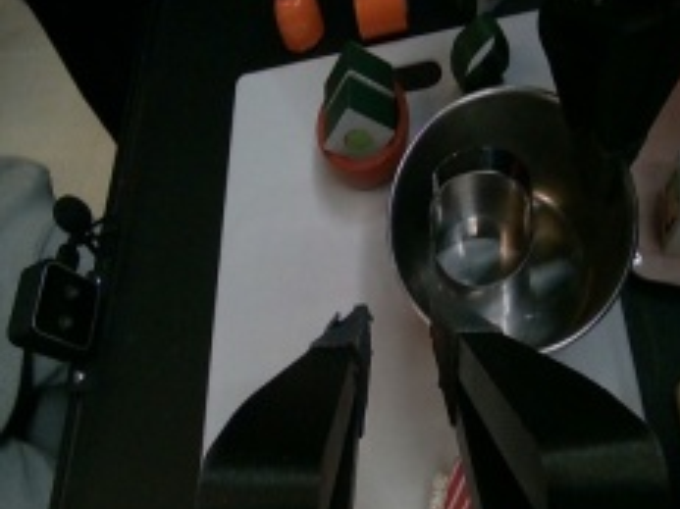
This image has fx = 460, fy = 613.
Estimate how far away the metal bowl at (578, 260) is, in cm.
25.8
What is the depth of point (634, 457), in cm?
6.1
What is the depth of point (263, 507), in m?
0.061
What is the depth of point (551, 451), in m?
0.061
